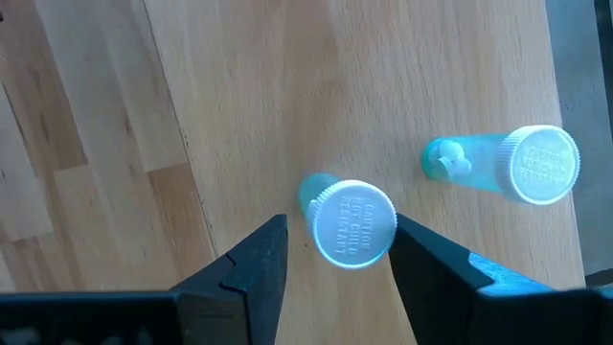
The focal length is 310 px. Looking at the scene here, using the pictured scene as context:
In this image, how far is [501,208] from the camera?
17.1 centimetres

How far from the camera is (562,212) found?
0.178 meters

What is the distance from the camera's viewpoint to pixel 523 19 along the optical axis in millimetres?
162

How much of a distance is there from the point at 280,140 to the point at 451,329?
0.345ft

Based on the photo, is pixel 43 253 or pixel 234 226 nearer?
pixel 234 226

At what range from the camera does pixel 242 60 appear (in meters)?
0.142

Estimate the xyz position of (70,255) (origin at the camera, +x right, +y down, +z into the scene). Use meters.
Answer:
(-0.215, 0.073, 0.272)

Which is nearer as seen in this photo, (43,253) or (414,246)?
(414,246)

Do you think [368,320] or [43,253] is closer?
[368,320]

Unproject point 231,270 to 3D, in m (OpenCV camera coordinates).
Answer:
(-0.017, 0.021, 0.066)

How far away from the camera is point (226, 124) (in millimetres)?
143

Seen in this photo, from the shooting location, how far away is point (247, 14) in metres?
0.141

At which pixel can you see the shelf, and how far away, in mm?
[384, 86], 153 mm

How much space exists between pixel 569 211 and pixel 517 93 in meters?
0.077

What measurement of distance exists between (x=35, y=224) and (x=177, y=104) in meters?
0.231

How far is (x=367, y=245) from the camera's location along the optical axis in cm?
9.3

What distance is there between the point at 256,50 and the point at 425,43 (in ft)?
0.274

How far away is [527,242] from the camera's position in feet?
0.578
